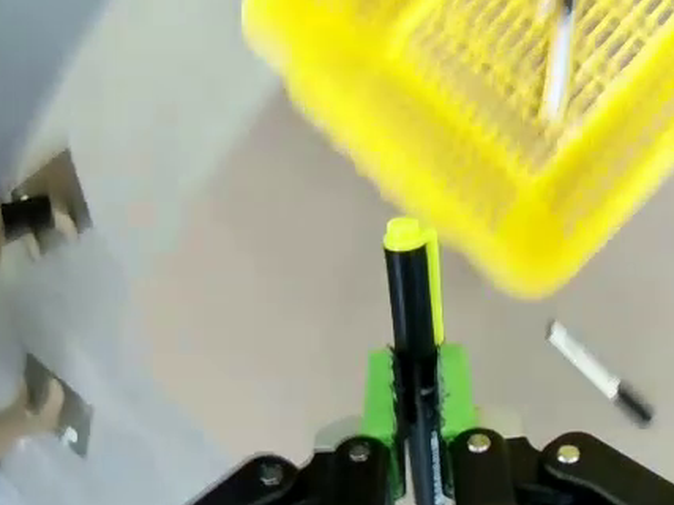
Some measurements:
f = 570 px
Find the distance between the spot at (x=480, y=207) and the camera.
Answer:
approx. 34.8 cm
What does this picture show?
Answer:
A gripper with green fingertips holds a black marker with a yellow cap near a yellow plastic basket, with another marker lying nearby.
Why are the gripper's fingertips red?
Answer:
The gripper's fingertips are actually green, not red.
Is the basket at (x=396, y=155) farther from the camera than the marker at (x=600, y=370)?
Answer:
no
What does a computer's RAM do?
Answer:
Temporarily stores data in use
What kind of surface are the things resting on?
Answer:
They are on a plain, pale greyish-beige surface.
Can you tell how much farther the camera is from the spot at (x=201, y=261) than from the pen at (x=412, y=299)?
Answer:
approx. 46.9 cm
